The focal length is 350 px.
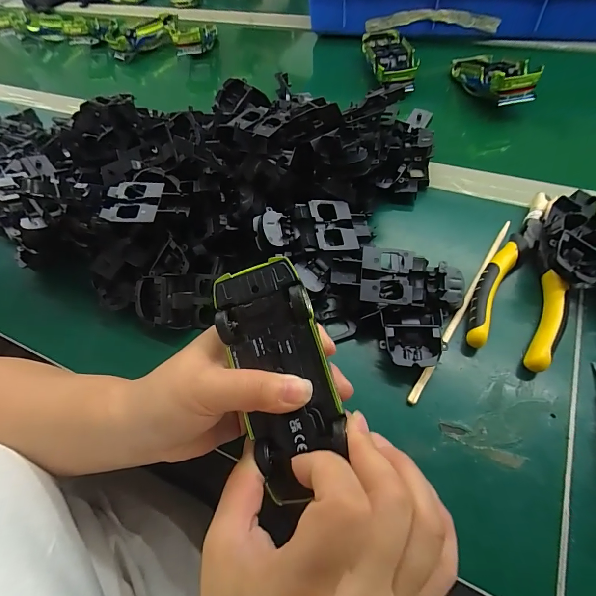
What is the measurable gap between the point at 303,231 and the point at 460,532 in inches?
8.60

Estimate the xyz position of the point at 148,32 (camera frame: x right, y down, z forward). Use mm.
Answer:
(-259, -459, 603)

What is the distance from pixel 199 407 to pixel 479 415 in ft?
0.581

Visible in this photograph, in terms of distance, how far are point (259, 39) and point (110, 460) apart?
877 millimetres

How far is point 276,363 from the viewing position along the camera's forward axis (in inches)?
7.55

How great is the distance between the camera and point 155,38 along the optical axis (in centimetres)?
60.8

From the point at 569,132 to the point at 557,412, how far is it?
58.6 centimetres

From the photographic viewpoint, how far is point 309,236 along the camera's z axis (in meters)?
0.270

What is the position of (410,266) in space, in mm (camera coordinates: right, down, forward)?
(84, -24, 259)

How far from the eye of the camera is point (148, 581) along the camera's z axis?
243mm

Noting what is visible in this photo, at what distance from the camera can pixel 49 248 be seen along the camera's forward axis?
1.020 feet

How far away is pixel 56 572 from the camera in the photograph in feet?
0.597

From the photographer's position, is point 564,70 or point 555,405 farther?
point 564,70

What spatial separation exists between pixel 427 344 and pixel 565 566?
5.30 inches

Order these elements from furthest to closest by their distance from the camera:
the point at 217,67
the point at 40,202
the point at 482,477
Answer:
the point at 217,67, the point at 40,202, the point at 482,477

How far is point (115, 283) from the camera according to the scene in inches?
11.85

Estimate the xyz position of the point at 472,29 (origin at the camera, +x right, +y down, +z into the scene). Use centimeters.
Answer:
(24.6, -37.9, 49.1)

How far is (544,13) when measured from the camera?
448 mm

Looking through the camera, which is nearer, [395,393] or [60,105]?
[395,393]

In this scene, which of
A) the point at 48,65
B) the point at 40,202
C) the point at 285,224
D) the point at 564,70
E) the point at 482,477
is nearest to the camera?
the point at 482,477

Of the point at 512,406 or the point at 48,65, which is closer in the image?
the point at 512,406

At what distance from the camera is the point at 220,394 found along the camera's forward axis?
0.176 metres

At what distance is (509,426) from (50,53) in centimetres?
99.6
